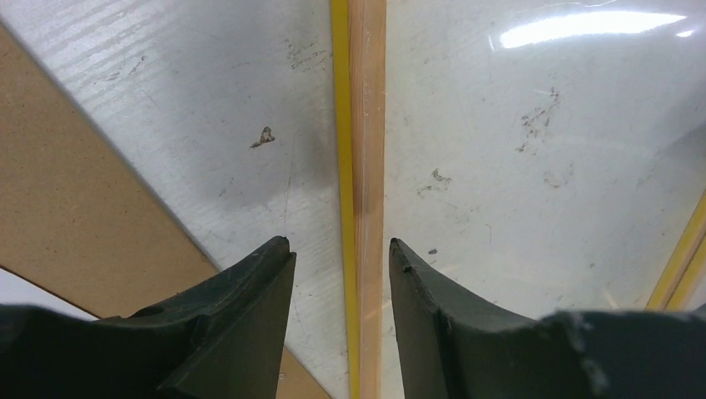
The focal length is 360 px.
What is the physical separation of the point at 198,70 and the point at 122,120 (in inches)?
1.36

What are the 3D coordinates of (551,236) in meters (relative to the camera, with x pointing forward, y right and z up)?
(0.257, 0.144, -0.023)

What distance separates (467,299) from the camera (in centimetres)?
8.4

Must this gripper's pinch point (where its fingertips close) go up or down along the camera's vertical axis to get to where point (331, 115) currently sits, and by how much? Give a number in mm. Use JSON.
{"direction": "up", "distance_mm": 57}

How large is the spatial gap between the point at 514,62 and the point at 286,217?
0.452 feet

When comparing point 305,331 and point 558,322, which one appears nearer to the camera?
point 558,322

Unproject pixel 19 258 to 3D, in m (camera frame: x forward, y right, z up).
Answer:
(0.142, -0.132, -0.022)

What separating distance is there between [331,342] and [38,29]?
0.674 feet

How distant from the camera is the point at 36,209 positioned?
13.6 centimetres

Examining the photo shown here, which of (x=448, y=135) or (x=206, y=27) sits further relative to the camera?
(x=448, y=135)

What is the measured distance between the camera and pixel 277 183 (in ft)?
0.551

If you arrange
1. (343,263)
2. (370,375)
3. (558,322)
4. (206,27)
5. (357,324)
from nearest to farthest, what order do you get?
(558,322) < (206,27) < (343,263) < (357,324) < (370,375)

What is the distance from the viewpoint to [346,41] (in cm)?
14.9

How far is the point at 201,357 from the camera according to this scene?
2.43 inches

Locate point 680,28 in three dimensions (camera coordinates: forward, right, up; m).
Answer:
(0.206, 0.190, 0.101)

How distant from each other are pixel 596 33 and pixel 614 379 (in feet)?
0.718

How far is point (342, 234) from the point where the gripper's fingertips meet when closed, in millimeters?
45

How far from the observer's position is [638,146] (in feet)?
0.796

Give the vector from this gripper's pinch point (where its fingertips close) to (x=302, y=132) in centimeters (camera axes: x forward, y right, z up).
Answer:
(1.1, -1.7, 4.9)

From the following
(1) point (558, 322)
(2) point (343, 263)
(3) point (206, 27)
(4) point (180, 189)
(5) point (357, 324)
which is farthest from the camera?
(5) point (357, 324)

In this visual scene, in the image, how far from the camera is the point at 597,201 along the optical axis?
255 millimetres

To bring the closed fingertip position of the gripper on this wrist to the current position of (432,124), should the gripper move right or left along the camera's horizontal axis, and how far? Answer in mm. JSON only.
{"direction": "right", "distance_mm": 46}

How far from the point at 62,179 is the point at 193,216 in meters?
0.049

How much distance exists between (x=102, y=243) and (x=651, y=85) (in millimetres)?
311

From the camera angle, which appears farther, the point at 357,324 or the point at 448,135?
the point at 357,324

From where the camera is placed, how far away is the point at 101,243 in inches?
5.93

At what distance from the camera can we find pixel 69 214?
0.141 meters
